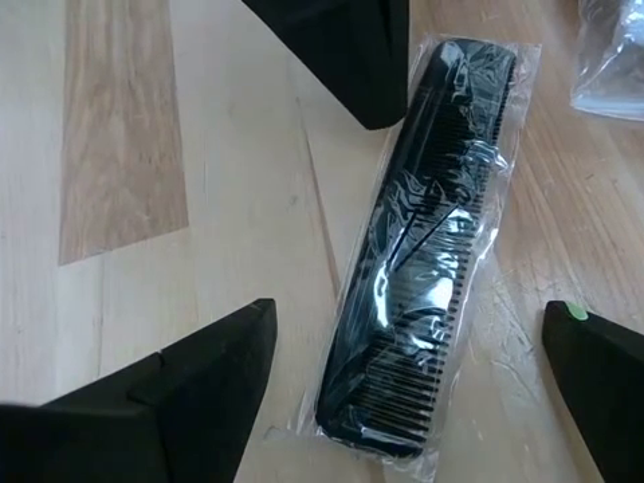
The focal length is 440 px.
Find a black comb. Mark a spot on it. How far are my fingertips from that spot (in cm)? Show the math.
Where the fingertips would meet: at (413, 318), depth ≈ 10.9 cm
Black comb: at (380, 388), depth ≈ 11.1 cm
Ahead = object depth − fingertip depth = 11.1 − 10.9 = 0.2 cm
Right of the fingertips ≈ -0.8 cm
Down from the fingertips ≈ 1.8 cm
Total distance = √(ahead² + right² + down²) = √(0.2² + (-0.8)² + 1.8²) = 2.0 cm
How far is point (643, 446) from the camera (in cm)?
7.3
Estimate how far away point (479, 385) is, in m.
0.11
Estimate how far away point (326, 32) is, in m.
0.11
